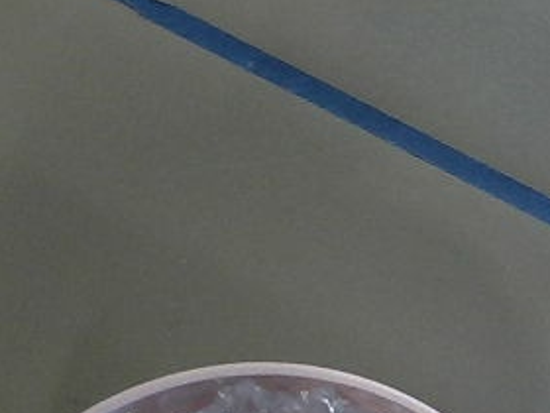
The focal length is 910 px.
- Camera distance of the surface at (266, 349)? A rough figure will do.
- roughly 350 mm
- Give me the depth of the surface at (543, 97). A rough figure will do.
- roughly 347 mm
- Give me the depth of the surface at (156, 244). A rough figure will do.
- roughly 353 mm
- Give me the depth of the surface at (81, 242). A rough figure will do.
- roughly 355 mm
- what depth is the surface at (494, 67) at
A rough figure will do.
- roughly 348 mm
